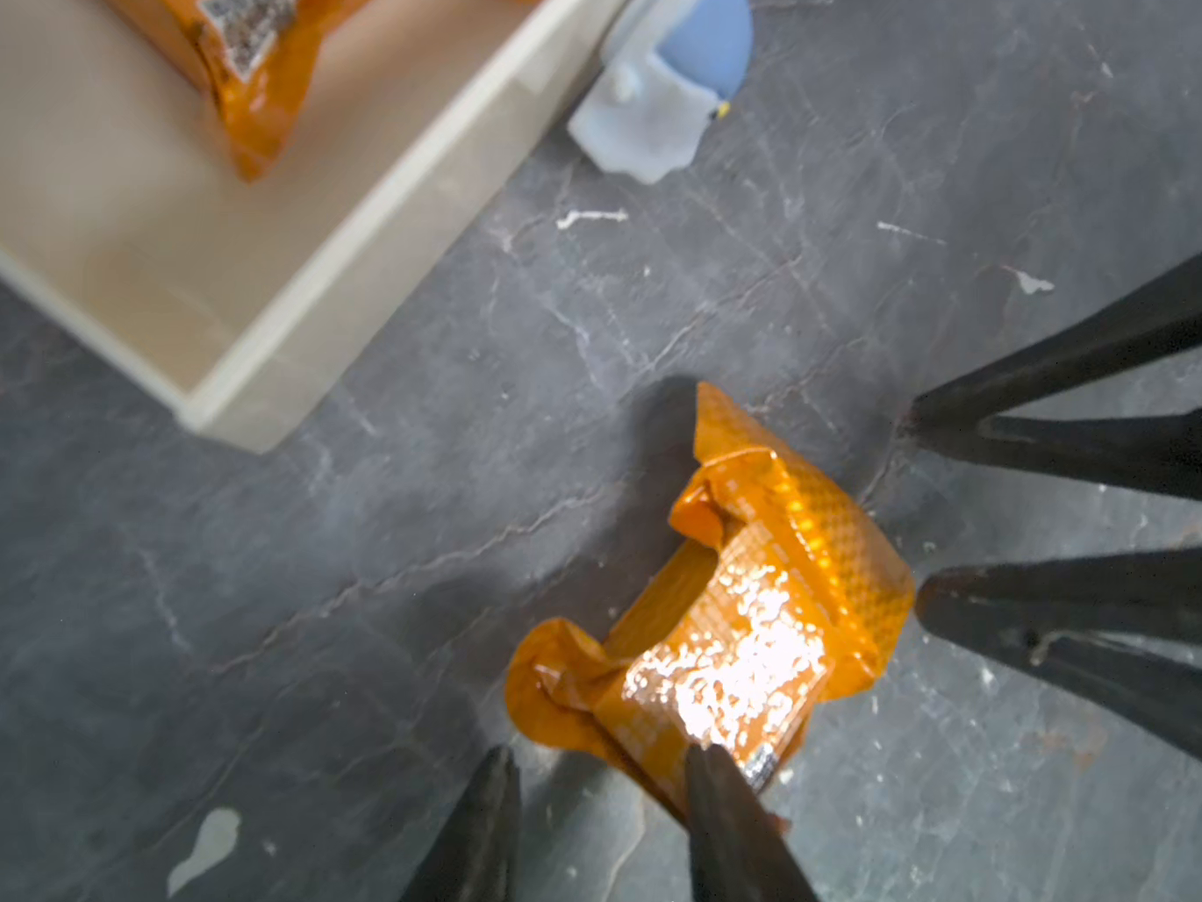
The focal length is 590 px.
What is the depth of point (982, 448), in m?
0.138
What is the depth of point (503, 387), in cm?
10.8
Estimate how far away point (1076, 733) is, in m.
0.159
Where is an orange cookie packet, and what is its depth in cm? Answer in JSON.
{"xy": [761, 630], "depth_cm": 10.4}
